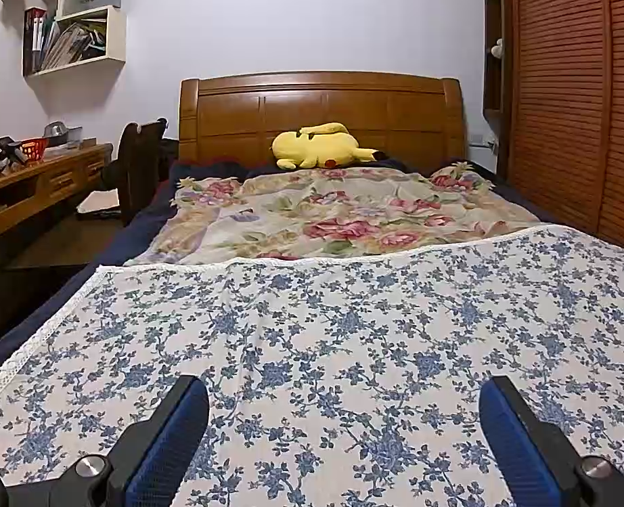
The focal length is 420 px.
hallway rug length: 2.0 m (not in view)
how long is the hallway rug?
The hallway rug is 2.0 m long.
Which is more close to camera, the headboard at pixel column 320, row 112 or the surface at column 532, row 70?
the surface at column 532, row 70
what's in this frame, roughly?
A bedroom with a bed under floral covers, a yellow plush by the wooden headboard, a desk on the left and a slatted wooden wardrobe on the right, with two gripper fingers in the foreground.
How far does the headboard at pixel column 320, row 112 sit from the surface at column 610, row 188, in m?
1.3 m
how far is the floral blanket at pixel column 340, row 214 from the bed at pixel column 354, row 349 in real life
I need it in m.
0.8 m
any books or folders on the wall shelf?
yes, there are some
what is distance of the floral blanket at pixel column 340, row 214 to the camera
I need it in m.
1.3 m
